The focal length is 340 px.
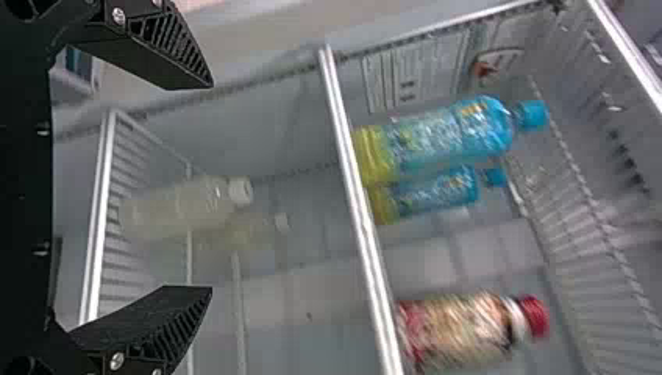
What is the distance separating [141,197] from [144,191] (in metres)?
0.06

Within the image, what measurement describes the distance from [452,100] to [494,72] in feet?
0.26

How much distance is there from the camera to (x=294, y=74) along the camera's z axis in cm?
44.2

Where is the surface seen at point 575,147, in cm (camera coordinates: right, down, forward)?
(32.1, -5.1, 45.1)

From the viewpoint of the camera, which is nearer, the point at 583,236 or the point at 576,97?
the point at 576,97

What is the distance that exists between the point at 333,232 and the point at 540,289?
0.38 metres

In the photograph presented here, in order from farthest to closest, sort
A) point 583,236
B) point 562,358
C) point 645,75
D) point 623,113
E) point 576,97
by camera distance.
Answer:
1. point 562,358
2. point 583,236
3. point 576,97
4. point 623,113
5. point 645,75

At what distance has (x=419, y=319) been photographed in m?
0.29

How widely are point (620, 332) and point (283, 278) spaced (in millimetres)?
524

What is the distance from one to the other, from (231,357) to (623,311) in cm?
61.2

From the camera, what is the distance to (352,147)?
0.33 metres

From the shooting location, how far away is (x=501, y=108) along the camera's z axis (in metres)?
0.34

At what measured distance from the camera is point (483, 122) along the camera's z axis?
338mm

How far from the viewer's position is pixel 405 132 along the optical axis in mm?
350

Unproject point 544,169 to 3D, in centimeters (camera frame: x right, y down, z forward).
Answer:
(33.2, -2.6, 53.9)

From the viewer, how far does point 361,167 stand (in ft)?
1.15

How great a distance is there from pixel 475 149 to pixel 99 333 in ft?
1.08

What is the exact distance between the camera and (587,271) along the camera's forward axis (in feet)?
1.63

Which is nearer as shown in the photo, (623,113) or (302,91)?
(623,113)

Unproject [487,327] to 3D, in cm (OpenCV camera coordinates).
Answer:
(12.6, 11.7, 28.0)

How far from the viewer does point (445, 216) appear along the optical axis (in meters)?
0.65

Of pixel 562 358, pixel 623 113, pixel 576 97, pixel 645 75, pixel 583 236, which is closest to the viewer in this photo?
pixel 645 75

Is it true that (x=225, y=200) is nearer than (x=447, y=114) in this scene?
No
